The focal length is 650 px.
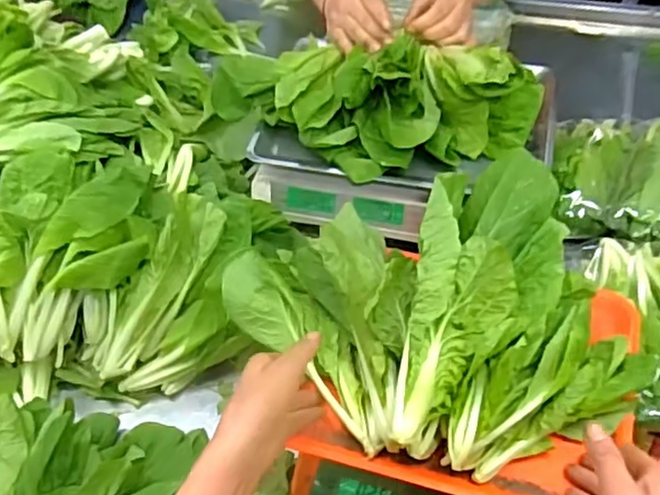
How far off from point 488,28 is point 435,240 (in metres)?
0.657

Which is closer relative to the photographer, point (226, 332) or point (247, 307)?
point (247, 307)

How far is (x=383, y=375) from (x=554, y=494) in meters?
0.163

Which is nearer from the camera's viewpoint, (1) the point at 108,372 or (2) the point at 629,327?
(2) the point at 629,327

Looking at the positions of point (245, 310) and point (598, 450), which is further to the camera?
point (245, 310)

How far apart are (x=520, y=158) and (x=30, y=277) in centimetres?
46.2

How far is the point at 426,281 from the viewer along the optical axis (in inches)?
20.06

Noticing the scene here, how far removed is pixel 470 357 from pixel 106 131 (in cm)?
47.2

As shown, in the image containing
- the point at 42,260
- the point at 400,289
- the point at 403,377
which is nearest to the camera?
the point at 403,377

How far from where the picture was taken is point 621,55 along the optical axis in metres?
1.029

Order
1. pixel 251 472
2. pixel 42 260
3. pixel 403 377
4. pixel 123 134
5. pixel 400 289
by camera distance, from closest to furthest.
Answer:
pixel 251 472 < pixel 403 377 < pixel 400 289 < pixel 42 260 < pixel 123 134

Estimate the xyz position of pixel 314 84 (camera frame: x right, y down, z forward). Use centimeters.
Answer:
(-2.0, -17.8, 77.0)

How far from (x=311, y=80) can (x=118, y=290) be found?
1.057 ft

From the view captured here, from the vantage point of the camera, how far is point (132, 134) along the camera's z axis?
2.460 feet

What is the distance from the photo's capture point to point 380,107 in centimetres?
76.4

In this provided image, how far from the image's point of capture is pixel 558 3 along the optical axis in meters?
1.098

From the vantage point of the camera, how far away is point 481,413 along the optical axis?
0.483 metres

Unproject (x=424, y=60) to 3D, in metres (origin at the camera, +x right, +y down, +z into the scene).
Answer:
(0.112, -0.218, 0.827)

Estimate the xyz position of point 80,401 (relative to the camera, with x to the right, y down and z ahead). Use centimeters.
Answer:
(-28.0, 17.4, 69.7)

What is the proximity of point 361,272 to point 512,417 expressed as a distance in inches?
6.55

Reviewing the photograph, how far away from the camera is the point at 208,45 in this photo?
1090 mm

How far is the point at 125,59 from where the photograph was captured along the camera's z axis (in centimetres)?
86.5

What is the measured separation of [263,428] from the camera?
1.383 feet
